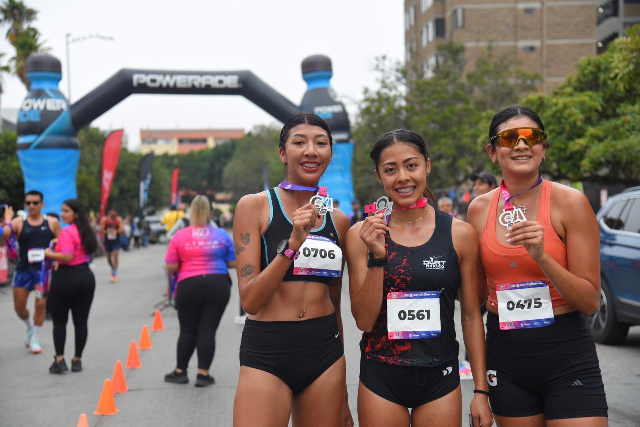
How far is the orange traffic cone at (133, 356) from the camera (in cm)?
775.8
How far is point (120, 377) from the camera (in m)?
6.62
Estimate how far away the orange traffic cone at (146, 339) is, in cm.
893.8
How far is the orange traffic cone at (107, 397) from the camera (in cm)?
587.9
